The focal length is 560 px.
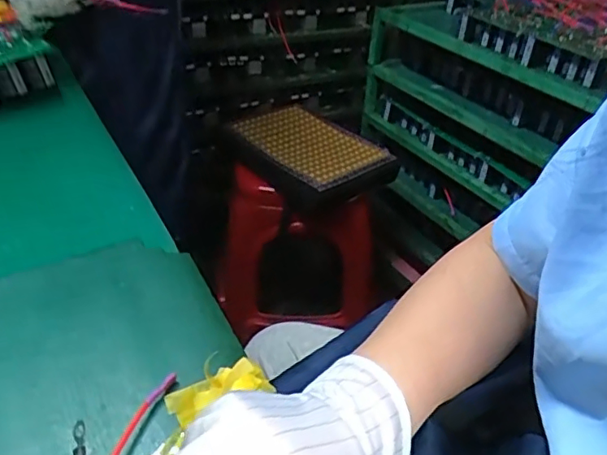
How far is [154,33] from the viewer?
0.835 m

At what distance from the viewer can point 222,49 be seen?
1468mm

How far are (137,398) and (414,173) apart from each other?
1033mm

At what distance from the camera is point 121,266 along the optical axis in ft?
1.526

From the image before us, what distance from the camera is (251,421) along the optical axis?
248mm

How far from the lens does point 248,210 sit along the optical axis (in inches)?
42.73

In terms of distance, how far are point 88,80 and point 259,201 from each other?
373 mm

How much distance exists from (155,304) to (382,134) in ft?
3.166

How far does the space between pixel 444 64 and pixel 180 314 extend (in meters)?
0.989

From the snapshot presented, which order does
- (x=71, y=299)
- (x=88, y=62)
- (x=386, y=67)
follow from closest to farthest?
1. (x=71, y=299)
2. (x=88, y=62)
3. (x=386, y=67)

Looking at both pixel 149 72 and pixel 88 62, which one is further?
pixel 149 72

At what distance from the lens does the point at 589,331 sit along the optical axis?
0.294 meters

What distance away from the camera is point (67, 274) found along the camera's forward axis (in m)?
0.457

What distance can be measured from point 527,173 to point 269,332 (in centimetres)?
71.8

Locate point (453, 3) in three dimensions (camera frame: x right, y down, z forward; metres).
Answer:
(0.329, -0.490, 1.220)

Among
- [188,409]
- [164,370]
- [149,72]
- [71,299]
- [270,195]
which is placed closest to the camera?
[188,409]

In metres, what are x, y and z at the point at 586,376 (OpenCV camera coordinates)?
(0.153, 0.081, 0.299)

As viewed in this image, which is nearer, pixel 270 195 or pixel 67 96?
pixel 67 96

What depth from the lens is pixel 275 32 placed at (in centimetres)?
151.9

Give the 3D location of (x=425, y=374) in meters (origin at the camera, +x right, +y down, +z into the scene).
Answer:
(0.071, 0.085, 0.325)

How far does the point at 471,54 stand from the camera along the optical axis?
3.483 ft

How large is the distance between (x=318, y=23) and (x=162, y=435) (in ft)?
4.711

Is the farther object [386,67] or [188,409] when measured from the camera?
[386,67]
